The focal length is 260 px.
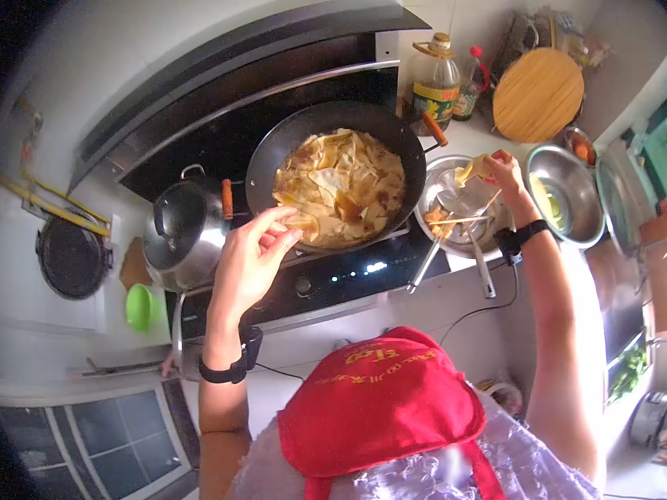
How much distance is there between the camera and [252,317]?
664mm

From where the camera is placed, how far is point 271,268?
29.0 centimetres

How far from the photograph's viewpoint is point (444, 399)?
22.1 cm

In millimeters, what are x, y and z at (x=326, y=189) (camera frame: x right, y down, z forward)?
(-19, -147, 616)

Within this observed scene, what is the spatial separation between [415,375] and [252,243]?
253 millimetres

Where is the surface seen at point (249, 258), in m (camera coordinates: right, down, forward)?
(-0.093, 0.009, 0.273)

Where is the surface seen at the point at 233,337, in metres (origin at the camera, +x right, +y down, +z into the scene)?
(-0.123, 0.103, 0.282)

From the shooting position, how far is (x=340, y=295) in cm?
65.1

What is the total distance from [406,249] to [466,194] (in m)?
0.233

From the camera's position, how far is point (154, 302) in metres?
0.647

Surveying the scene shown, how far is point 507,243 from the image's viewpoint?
383 mm

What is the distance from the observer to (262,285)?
28.3 cm

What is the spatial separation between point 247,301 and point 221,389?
13.5 cm

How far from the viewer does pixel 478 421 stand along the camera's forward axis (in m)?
0.181

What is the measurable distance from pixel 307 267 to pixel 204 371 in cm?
42.0

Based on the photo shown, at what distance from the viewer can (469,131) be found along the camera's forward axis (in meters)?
0.811
